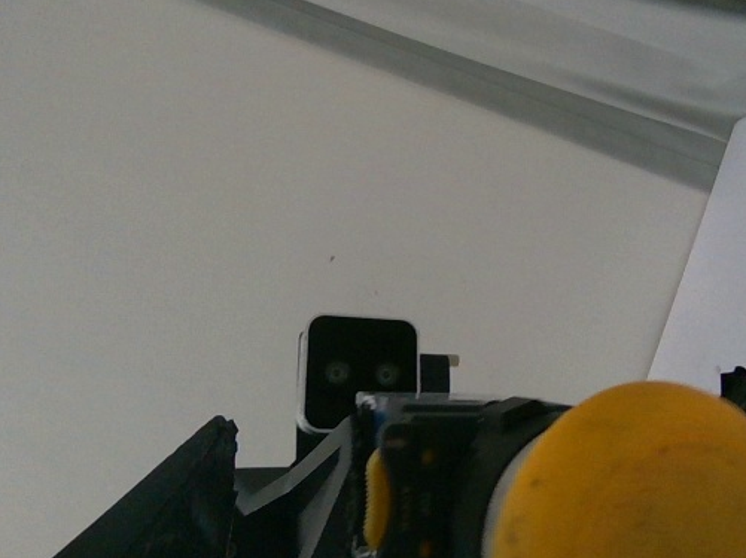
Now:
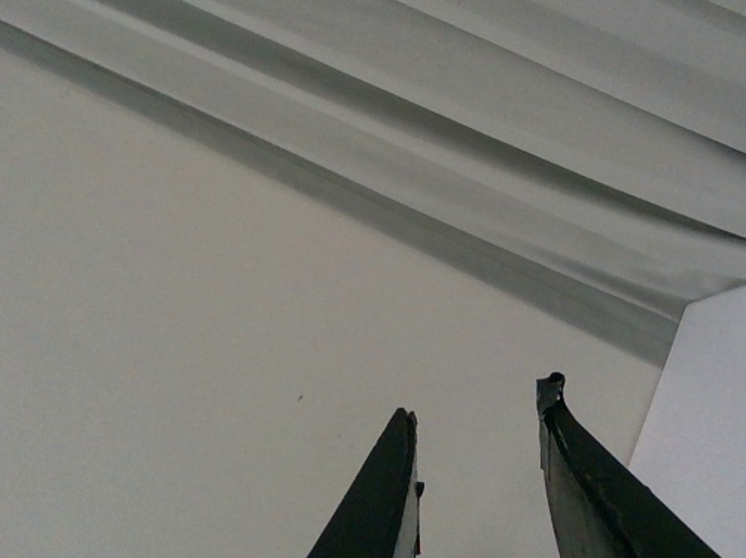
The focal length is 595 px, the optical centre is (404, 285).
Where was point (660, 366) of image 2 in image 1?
[706, 191]
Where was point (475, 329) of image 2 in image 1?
[507, 171]
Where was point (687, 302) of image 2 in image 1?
[736, 118]
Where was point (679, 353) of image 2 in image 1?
[728, 174]
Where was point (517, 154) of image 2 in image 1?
out of view
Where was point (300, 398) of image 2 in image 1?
[332, 258]
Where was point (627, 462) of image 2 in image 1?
[674, 293]
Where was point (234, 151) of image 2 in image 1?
[228, 2]
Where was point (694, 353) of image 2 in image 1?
[745, 170]
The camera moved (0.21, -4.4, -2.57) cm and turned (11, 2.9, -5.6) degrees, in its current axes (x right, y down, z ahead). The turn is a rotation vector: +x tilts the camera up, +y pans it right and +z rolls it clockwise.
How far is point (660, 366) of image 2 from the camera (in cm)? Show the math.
Same point in image 1: (706, 191)
Lens distortion: small
With the camera's turn undone = (706, 191) rotated by (-11, -2.9, 5.6) degrees = (669, 334)
Disparity in y = 334 - 366 = -32 px
Pixels from centre = 334 - 285 = 49 px
Depth = (focal length * move down - pixels from centre * move ahead) / disparity = (595 * (-4.4) - 49 * (-2.57)) / (-32) = (-2618 - (-125.93)) / (-32) = -2492.07 / (-32) = 77.9 cm
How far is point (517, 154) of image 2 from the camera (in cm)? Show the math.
Same point in image 1: out of view, so can't triangulate
Depth by eye ≈ 53.0 cm
